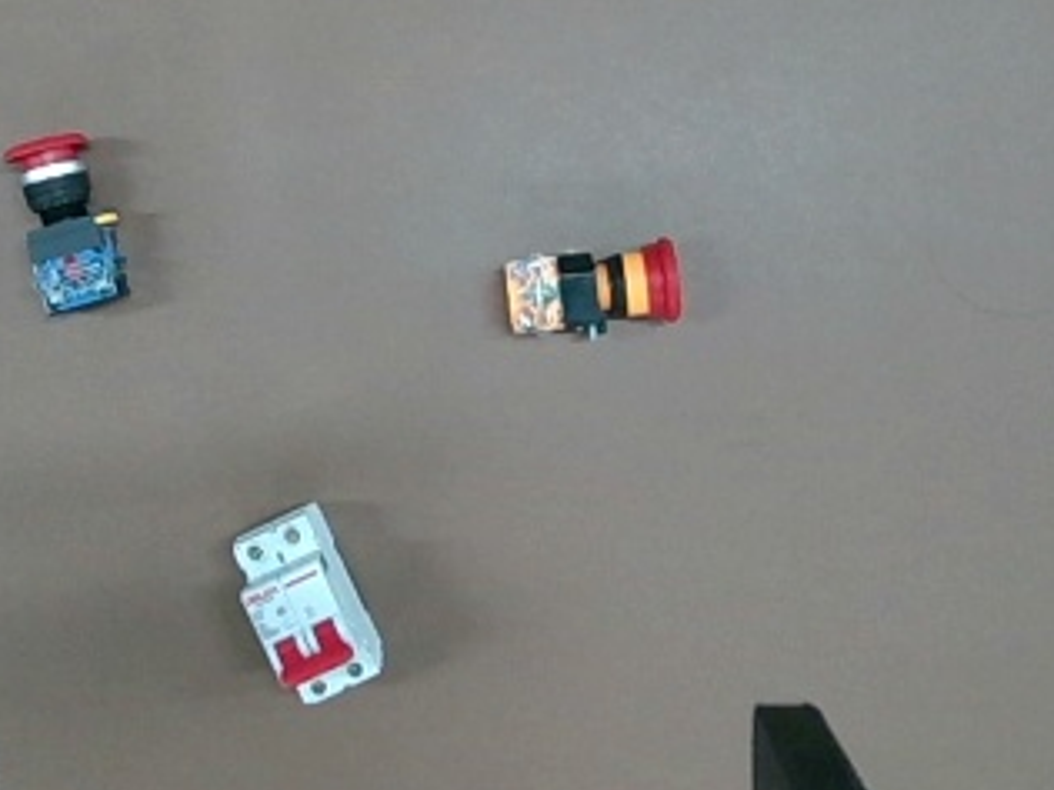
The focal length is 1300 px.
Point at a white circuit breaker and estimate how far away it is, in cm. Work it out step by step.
Position in the image: (305, 608)
Edges: (268, 525), (342, 689)
Size in pixels = √((342 - 268)² + (689 - 525)²) = 180 px
Physical size ≈ 7.7 cm
Distance = focal length · physical size / size in pixels = 1300 · 7.7 / 180 = 55.6 cm
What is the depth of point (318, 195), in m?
0.60
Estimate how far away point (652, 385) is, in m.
0.60
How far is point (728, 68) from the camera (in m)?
0.60
